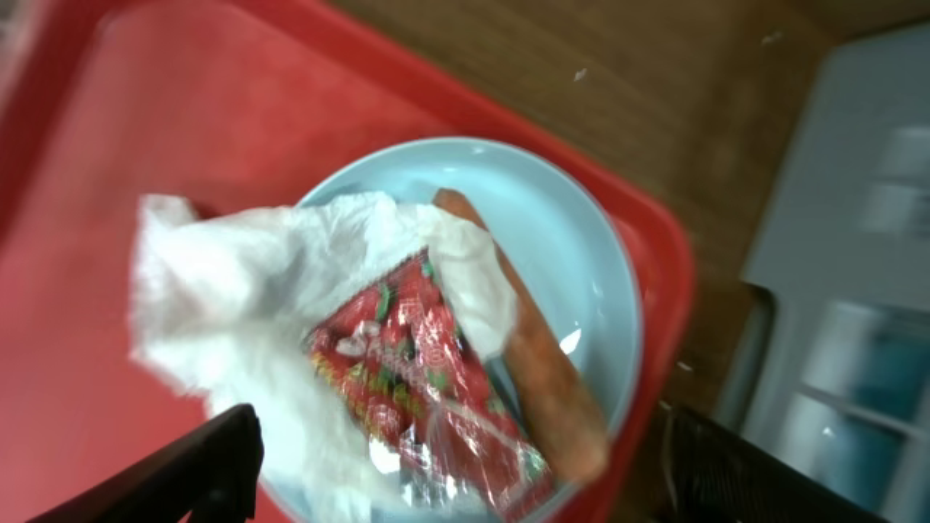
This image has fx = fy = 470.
Placing cropped thumbnails of the white tissue and the red wrapper side by side in their original left-to-right order, which would be at the right end, the white tissue or the red wrapper?
Answer: the red wrapper
Horizontally speaking, is the white tissue between the red wrapper and the left edge of the image?
Answer: yes
